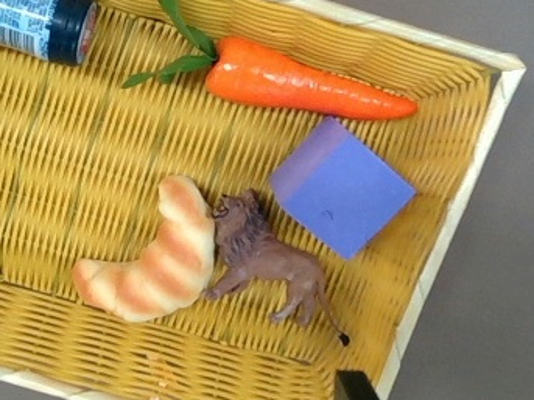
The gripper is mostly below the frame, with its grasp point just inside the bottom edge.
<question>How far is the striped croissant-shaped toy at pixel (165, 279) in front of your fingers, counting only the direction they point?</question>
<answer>0.244 m</answer>
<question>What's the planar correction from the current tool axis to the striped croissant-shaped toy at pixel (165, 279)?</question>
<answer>Left by 0.012 m / down by 0.047 m</answer>
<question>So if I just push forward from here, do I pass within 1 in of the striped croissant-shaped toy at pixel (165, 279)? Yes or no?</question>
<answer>No</answer>
